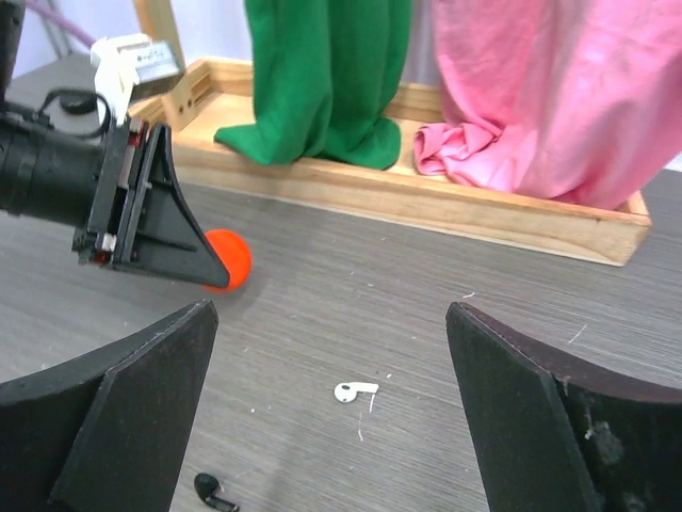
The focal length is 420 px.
How should I move, left or right, to get my gripper in line with the earbud @ column 346, row 392?
=> right
How far does the TCP still need to travel forward to reach the level of the earbud @ column 346, row 392, in cm?
=> 4.0 centimeters
